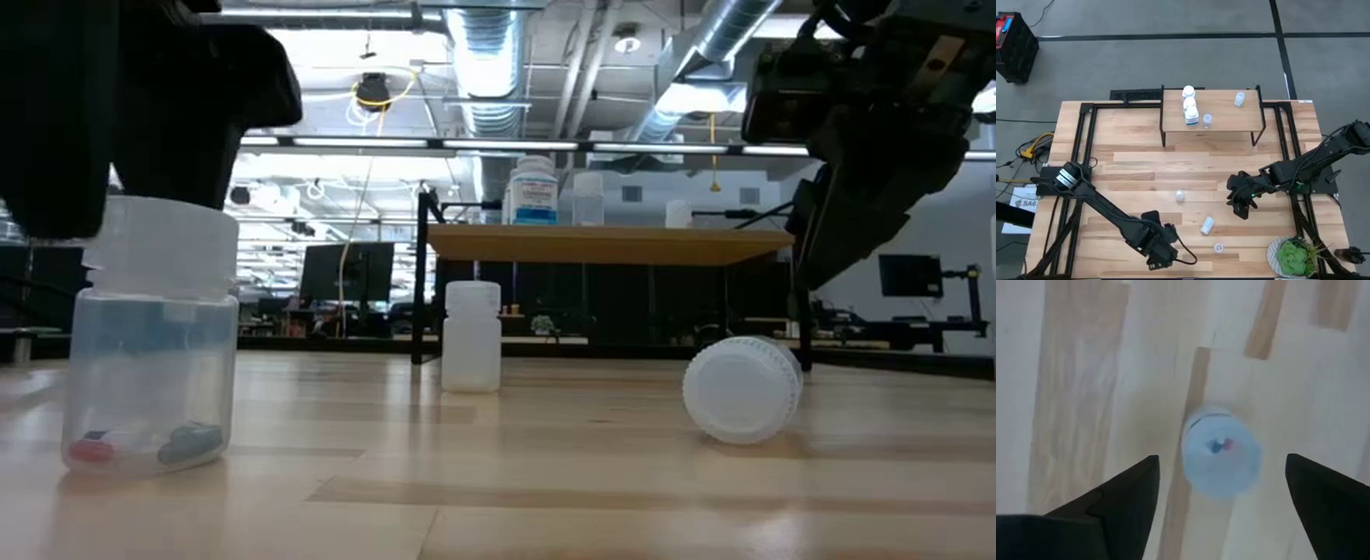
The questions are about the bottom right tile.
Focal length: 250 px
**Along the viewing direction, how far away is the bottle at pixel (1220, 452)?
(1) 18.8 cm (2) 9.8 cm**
2

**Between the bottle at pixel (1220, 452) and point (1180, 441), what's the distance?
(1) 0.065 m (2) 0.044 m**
1

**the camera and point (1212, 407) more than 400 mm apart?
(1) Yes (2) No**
2

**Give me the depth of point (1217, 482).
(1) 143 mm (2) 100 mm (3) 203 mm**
2

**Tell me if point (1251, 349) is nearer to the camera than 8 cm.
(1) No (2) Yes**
1

